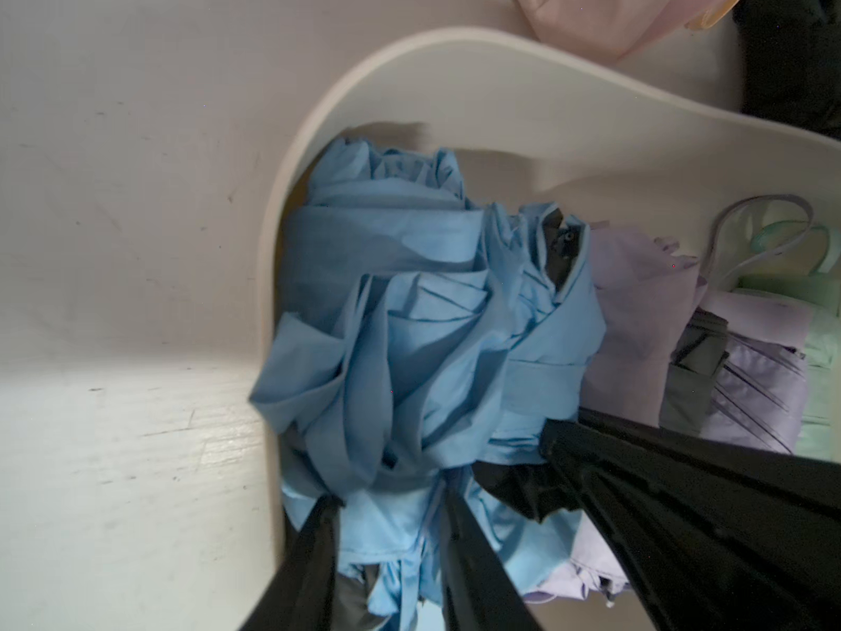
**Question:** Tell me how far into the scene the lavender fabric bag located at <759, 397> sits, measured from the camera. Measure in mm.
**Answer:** That's 192 millimeters.

